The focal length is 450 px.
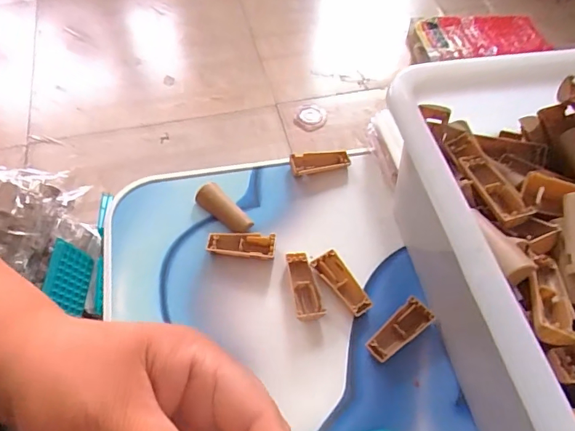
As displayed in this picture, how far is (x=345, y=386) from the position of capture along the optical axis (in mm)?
289

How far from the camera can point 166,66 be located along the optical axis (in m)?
1.37

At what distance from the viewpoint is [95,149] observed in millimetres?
1082

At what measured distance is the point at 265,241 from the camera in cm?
32.9

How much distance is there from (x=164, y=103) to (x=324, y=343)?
3.331ft

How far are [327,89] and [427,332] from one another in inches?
41.52

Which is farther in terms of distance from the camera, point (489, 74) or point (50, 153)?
point (50, 153)

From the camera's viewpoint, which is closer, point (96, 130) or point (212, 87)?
point (96, 130)

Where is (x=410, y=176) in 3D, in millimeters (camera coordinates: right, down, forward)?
(95, -30, 349)

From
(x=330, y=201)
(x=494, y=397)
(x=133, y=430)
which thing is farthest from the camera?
(x=330, y=201)

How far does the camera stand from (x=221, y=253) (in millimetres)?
328

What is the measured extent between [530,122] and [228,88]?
1025 mm

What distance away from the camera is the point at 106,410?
6.18 inches

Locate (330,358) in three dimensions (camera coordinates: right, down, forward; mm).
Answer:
(28, 93, 296)

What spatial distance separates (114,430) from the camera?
15.6cm

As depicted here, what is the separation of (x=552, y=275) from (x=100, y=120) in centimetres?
116.9

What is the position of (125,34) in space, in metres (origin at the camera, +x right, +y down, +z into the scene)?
(-0.518, -0.579, 1.450)

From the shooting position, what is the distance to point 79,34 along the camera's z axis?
4.388 feet

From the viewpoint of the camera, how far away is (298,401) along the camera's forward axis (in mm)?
280

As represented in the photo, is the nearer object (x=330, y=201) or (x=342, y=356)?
(x=342, y=356)

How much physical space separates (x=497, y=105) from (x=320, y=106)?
0.90 meters

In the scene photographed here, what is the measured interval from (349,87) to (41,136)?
77.6 cm

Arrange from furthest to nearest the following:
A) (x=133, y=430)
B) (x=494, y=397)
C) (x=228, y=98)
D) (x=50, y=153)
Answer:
(x=228, y=98), (x=50, y=153), (x=494, y=397), (x=133, y=430)
